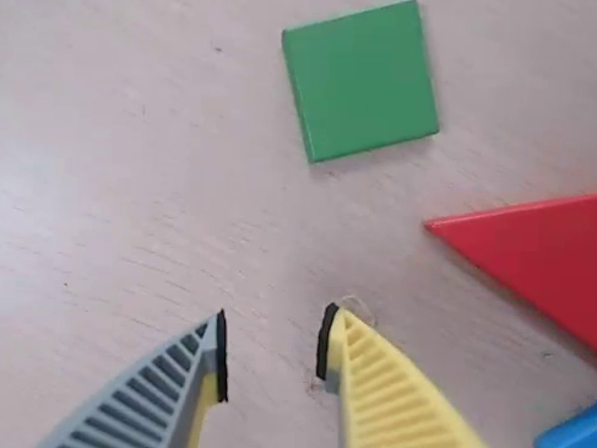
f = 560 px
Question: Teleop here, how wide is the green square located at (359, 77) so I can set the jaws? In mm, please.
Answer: ~37 mm.

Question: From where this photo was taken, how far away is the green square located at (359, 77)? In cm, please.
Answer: ~15.0 cm.

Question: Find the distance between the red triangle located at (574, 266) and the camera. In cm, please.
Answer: ~15.9 cm.

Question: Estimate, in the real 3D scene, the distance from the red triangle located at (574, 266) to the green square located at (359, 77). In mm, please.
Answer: ~81 mm.

